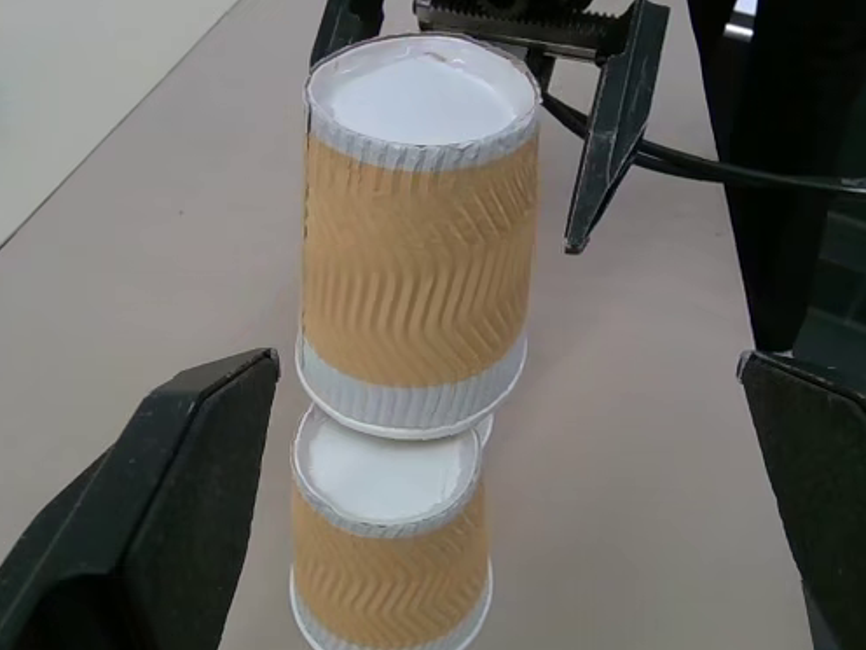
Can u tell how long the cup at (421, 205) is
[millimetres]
Maybe 93 mm.
